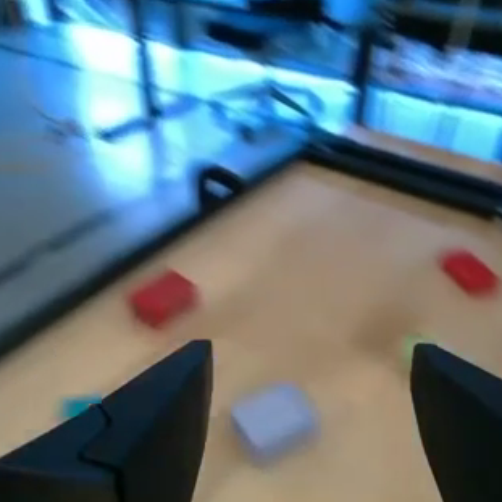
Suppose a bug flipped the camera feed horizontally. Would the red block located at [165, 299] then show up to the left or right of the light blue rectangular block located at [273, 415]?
right
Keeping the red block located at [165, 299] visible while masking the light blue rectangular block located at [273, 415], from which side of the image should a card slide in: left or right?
right
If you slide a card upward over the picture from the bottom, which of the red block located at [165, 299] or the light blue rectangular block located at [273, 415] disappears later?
the red block
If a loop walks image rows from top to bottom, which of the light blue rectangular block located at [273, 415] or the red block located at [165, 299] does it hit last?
the light blue rectangular block
